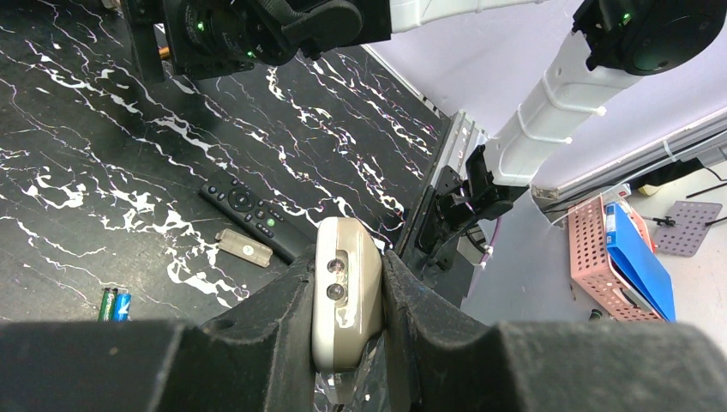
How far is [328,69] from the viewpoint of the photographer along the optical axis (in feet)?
1.997

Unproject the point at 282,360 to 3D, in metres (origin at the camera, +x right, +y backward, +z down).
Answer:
(-0.014, -0.072, 0.029)

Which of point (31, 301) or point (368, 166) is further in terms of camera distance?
point (368, 166)

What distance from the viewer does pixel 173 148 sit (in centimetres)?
40.1

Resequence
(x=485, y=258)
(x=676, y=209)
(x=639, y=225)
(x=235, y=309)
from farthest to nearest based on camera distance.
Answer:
(x=676, y=209), (x=639, y=225), (x=485, y=258), (x=235, y=309)

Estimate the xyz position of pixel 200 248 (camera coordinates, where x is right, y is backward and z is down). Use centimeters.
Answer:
(-15.7, -37.2, 3.9)

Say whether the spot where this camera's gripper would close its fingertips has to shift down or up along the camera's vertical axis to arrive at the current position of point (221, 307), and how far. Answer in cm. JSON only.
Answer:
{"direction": "down", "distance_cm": 7.8}

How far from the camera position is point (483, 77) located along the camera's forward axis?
28.62 inches

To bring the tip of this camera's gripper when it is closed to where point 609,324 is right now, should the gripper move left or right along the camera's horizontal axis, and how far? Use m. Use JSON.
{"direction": "right", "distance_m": 0.026}

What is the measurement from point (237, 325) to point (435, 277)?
0.492 metres

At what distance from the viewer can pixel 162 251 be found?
13.80 inches

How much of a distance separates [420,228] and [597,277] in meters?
0.432

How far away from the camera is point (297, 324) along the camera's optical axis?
88 mm

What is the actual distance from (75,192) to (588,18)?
489mm

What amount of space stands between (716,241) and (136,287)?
123.92 inches

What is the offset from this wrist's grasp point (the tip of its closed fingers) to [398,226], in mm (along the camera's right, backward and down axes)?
(63, -394, 6)

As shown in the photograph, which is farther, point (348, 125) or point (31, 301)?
point (348, 125)

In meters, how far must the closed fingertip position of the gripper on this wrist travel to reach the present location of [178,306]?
0.259

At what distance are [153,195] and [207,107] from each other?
5.40 inches

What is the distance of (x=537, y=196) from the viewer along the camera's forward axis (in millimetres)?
834

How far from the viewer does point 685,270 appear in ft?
7.597

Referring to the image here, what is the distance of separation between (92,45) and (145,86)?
0.066 meters

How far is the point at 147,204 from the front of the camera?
0.361 m

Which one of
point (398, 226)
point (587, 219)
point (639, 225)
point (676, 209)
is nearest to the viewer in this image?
point (398, 226)

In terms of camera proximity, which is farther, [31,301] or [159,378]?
[31,301]

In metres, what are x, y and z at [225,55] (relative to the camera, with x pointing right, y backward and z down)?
(-0.112, -0.316, -0.132)

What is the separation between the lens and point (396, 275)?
0.368 feet
